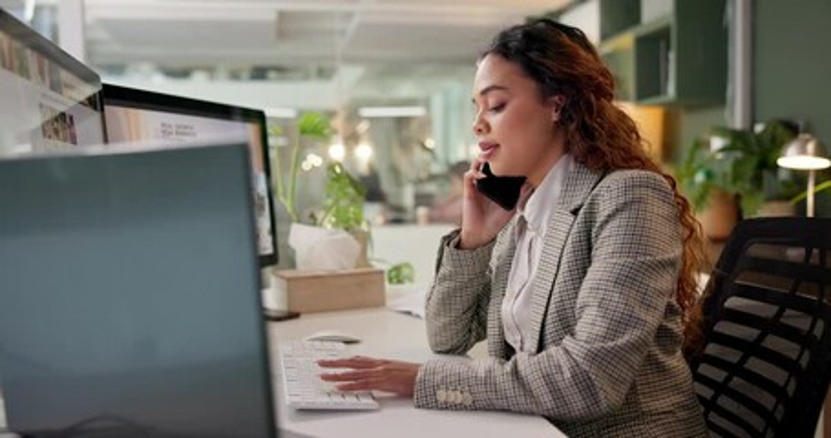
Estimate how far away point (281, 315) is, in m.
1.72
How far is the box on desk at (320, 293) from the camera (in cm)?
180.5
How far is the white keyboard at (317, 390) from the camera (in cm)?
101.0
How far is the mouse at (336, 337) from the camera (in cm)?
142.1
